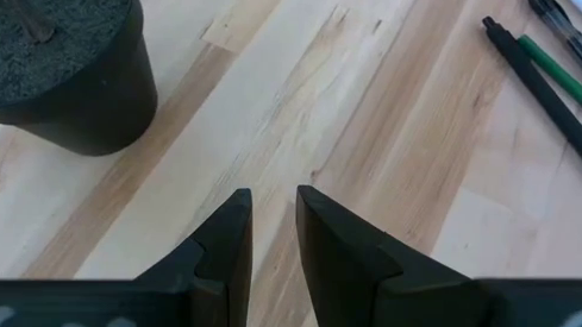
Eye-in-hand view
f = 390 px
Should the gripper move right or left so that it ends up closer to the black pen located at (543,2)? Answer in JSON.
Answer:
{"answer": "right"}
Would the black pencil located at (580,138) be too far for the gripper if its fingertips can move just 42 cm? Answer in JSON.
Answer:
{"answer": false}
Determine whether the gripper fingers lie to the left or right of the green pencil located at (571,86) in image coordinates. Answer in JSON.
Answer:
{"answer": "left"}
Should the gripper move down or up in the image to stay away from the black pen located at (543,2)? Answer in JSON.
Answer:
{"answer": "down"}
